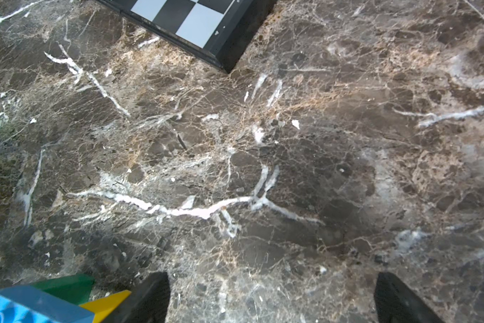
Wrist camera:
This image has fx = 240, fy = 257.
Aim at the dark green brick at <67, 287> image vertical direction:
Down.
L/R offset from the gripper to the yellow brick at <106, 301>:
11.7 cm to the left.
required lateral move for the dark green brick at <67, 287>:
Left.
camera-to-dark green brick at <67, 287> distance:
17.8 cm.
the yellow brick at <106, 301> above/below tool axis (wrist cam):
8.1 cm down.
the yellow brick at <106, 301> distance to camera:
17.1 cm.
